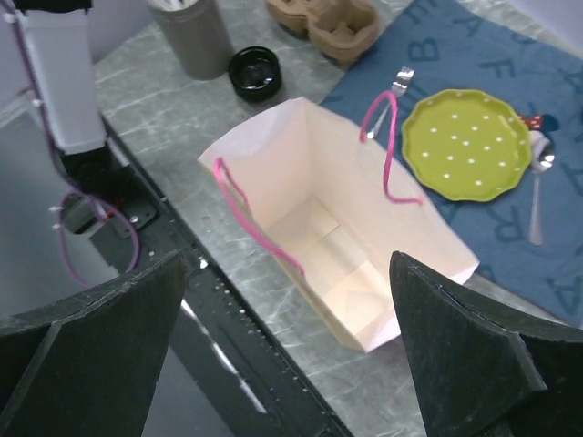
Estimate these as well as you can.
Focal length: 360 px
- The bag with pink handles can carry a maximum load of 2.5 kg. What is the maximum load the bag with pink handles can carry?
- The bag with pink handles can carry a maximum load of 2.5 kg.
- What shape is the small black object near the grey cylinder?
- Round, like a ring
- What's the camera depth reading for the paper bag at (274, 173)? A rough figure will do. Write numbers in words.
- four hundred twelve millimetres
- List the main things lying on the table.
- Bag, plate, fork, spoon, blue cloth, black round object, grey cylinder, brown molded holder
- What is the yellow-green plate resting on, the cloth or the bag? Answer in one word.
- Cloth
